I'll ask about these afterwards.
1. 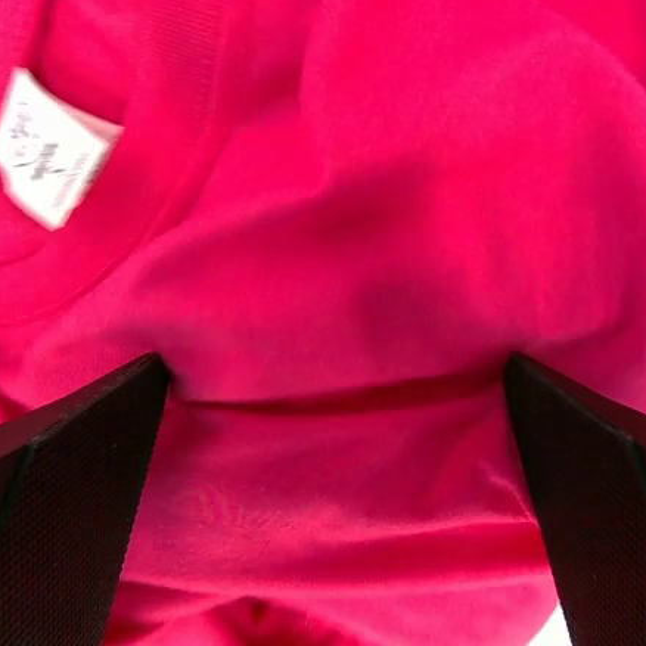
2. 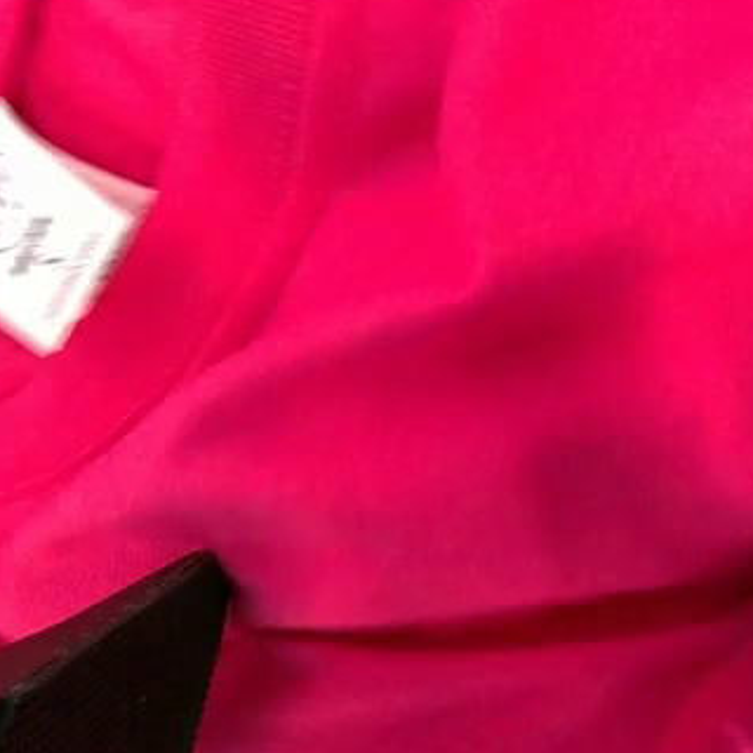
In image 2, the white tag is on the left.
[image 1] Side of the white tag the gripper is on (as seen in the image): right
